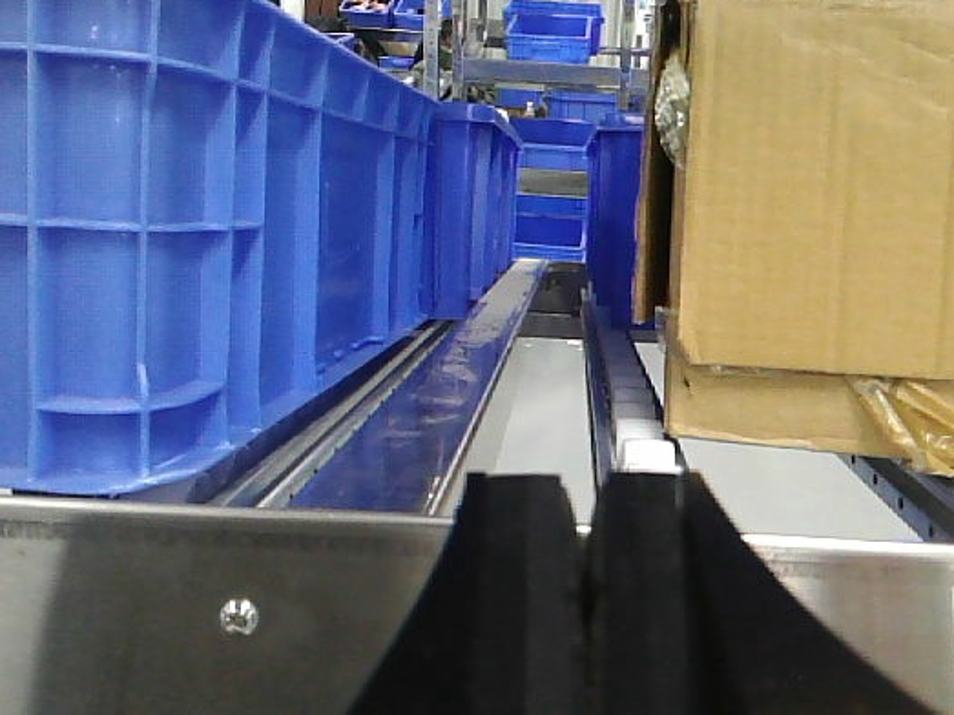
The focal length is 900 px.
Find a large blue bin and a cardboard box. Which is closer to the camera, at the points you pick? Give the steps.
Large blue bin: pixel (210, 168), depth ≈ 29.5 cm
Cardboard box: pixel (916, 194), depth ≈ 36.7 cm
Depths: 29.5 < 36.7
Closer to the camera: large blue bin
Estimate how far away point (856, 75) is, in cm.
36.7
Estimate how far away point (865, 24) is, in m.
0.37
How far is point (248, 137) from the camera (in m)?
0.32
